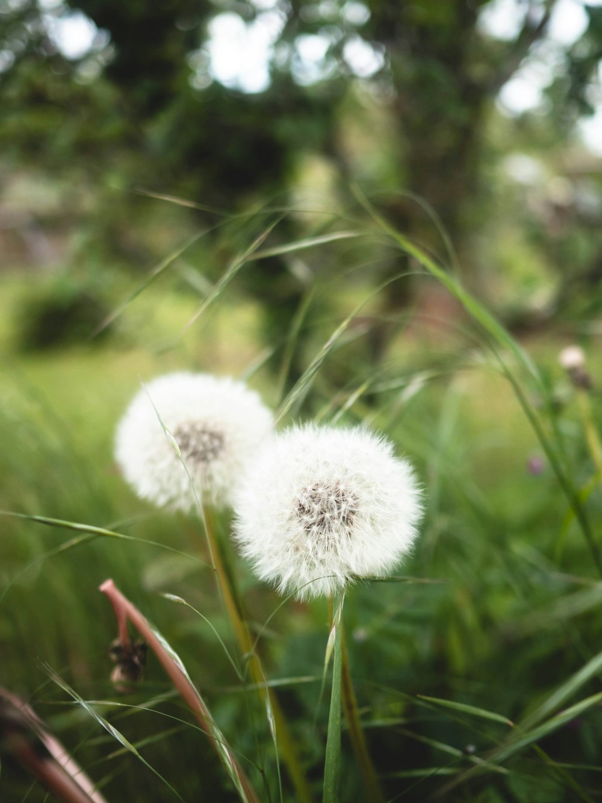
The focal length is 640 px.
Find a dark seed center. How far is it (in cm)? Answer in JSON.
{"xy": [326, 508], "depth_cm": 15.6}
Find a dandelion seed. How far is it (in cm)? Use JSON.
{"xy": [326, 510], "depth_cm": 15.6}
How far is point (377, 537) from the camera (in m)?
0.154
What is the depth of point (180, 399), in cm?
20.4
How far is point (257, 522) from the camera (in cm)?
15.7
